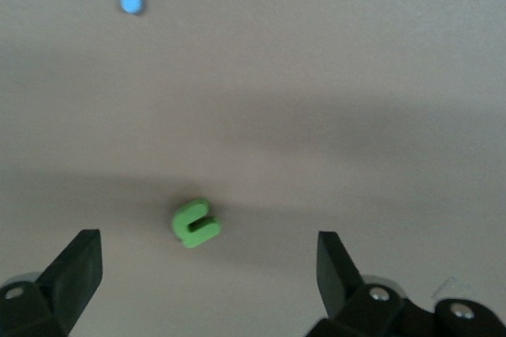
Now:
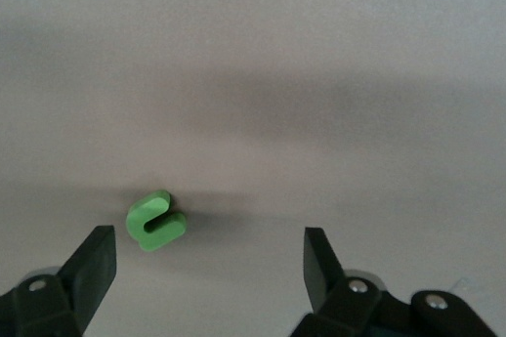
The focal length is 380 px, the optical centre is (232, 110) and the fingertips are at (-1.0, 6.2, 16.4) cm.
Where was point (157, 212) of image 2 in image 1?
[198, 216]
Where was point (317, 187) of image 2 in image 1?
[329, 194]
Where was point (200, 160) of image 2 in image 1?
[234, 173]
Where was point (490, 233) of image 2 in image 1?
[475, 238]
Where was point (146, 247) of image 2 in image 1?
[188, 244]
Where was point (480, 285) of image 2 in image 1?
[466, 284]
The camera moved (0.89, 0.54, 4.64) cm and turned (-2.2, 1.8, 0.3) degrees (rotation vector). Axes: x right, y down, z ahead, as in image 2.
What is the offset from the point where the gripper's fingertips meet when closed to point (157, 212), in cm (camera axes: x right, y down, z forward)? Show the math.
Match in image 1: (198, 216)
Lens distortion: small
With the camera's turn undone = (198, 216) rotated by (2.2, -1.8, -0.3) degrees = (187, 201)
Parallax in x = 187 − 157 = 30 px
Pixels from centre = 187 − 232 = -45 px
Depth = (focal length × move right − pixels from centre × move ahead) / parallax = (380 × 0.89 − (-45) × 4.64) / 30 = (338.2 − (-208.8)) / 30 = 547 / 30 = 18.2 cm
Right of the camera = (x − centre x) × depth / focal length = (157 − 232) × 18.2 / 380 = -3.6 cm
Down from the camera = (y − centre y) × depth / focal length = (212 − 110) × 18.2 / 380 = 4.9 cm
From the fingertips = (right, down, depth) − fingertips = (-3.6, 4.9, 18.2) − (-1.0, 6.2, 16.4) = (-2.6, -1.3, 1.8) cm
Would closing now pinch that exact spot? no
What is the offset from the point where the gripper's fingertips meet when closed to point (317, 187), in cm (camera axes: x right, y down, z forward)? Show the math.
Match in image 1: (329, 194)
Lens distortion: small
With the camera's turn undone = (329, 194) rotated by (2.2, -1.8, -0.3) degrees = (316, 178)
Parallax in y = 178 − 187 = -9 px, too small to triangulate
Depth by eye ≈ 18.8 cm
Right of the camera = (x − centre x) × depth / focal length = (317 − 232) × 18.8 / 380 = 4.2 cm
Down from the camera = (y − centre y) × depth / focal length = (187 − 110) × 18.8 / 380 = 3.8 cm
From the fingertips = (right, down, depth) − fingertips = (4.2, 3.8, 18.8) − (-1.0, 6.2, 16.4) = (5.2, -2.4, 2.4) cm
Would closing now pinch that exact spot? no
